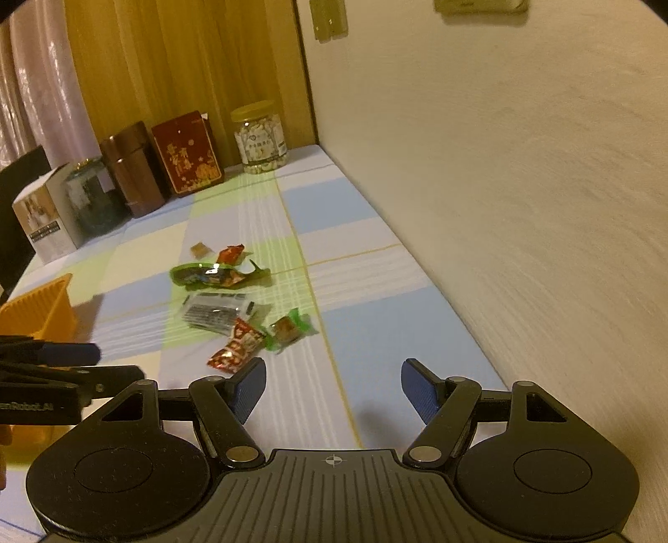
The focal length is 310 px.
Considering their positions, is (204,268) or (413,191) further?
(204,268)

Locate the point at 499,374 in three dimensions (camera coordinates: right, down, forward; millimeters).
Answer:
(138, 70, 225)

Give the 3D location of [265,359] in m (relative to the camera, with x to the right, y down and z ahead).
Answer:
(-0.060, 0.063, 0.273)

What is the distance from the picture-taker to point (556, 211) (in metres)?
0.131

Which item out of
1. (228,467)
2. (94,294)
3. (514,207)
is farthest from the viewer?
(94,294)

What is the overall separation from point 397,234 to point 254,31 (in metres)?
0.539

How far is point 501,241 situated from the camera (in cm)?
18.9

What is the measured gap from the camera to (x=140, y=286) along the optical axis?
0.389m

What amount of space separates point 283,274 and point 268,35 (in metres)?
0.541

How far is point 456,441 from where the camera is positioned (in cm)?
6.1

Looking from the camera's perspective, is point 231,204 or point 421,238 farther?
point 231,204

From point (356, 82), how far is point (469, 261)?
0.281 m

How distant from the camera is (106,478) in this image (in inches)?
1.56

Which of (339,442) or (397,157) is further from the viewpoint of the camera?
(397,157)

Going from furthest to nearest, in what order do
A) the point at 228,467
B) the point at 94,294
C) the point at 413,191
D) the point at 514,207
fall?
the point at 94,294
the point at 413,191
the point at 514,207
the point at 228,467

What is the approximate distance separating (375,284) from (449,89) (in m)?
0.203

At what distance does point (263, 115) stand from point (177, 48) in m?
0.268

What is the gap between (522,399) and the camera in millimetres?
73

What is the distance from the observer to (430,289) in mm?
304

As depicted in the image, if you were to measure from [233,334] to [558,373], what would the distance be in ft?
0.869

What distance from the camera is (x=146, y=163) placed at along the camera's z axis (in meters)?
0.522

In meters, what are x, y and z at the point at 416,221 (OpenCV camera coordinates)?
(0.090, -0.072, 0.319)

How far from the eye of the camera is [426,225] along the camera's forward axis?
0.990ft
